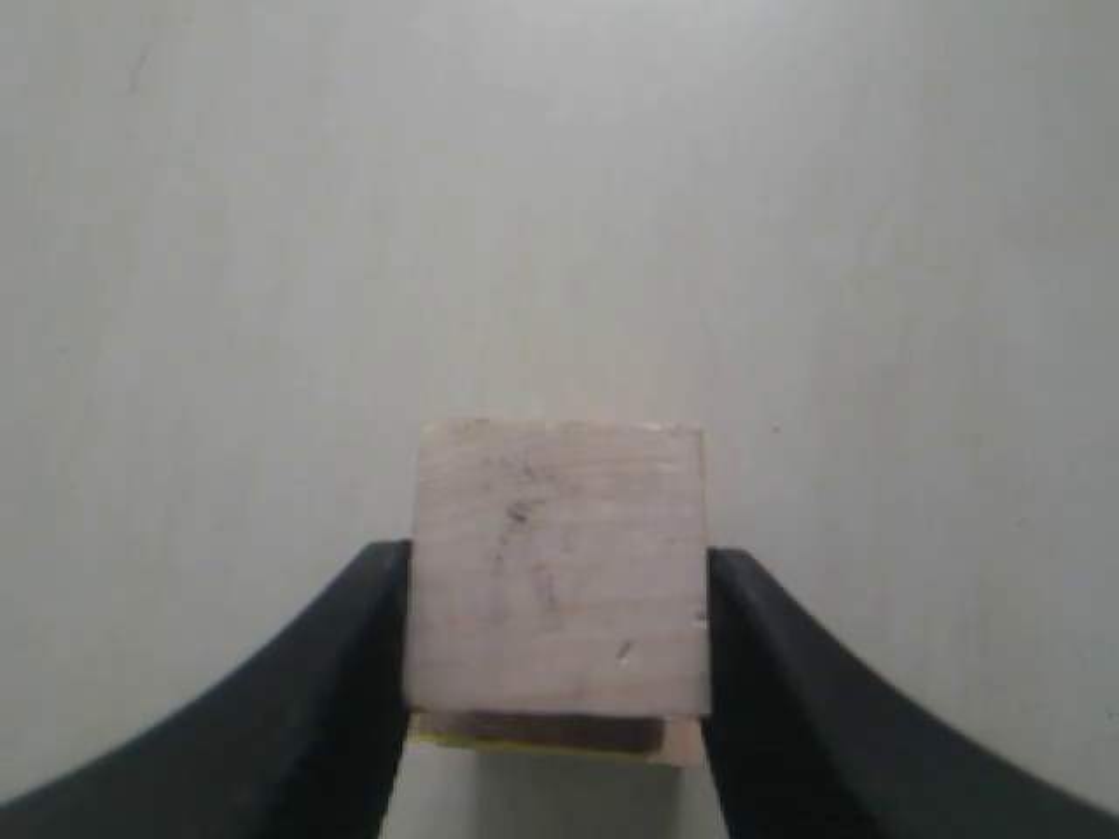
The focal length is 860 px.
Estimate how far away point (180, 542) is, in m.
0.366
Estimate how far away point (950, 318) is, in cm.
36.9
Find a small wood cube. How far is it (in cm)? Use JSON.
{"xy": [556, 589], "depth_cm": 10.1}
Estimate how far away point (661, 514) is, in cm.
11.6
